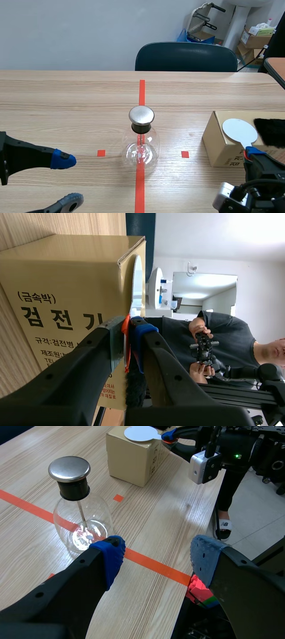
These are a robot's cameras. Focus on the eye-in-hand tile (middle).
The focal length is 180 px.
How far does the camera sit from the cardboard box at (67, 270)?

119 millimeters

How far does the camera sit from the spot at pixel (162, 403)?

64 millimeters

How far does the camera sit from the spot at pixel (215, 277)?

2603 millimeters

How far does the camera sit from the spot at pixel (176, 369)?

66 millimeters

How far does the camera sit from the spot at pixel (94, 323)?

141 millimeters

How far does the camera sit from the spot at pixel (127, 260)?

129 millimeters

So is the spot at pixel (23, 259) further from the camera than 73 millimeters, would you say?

yes

